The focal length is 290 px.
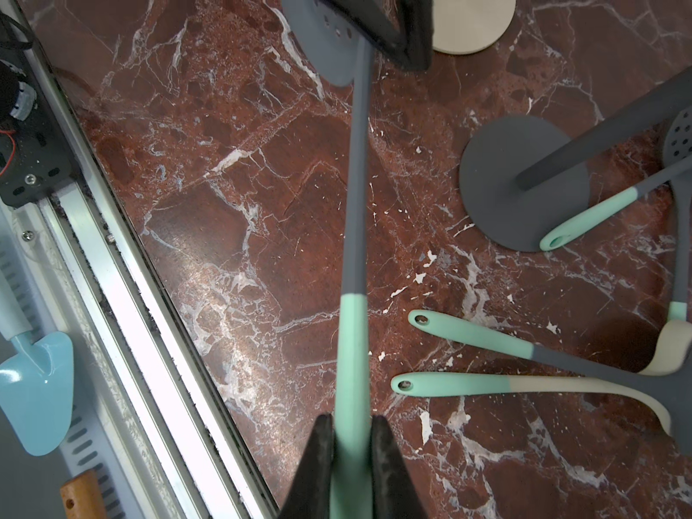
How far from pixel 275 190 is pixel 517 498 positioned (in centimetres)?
36.5

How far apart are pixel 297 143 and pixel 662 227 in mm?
400

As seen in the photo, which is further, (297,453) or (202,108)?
(202,108)

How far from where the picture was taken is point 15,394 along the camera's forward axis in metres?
0.255

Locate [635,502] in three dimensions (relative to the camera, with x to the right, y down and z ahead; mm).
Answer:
(279, 218, 277)

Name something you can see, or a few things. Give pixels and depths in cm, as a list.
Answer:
- mint handle (352, 351): 10.1 cm
- cream ladle (526, 384): 26.7 cm

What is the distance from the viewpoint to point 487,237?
30.3cm

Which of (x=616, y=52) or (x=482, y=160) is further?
(x=616, y=52)

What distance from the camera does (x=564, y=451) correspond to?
0.280 meters

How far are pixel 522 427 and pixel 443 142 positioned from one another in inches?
11.04

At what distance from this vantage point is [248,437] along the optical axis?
27.3 centimetres

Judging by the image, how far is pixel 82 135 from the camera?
0.302 meters

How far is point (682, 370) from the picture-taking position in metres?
0.242

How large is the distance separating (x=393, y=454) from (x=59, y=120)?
41.8 centimetres

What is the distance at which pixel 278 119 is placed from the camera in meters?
0.310

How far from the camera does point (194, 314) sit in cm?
28.5

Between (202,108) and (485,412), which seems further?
(202,108)

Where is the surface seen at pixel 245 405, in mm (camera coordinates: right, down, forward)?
(-94, 128, 276)
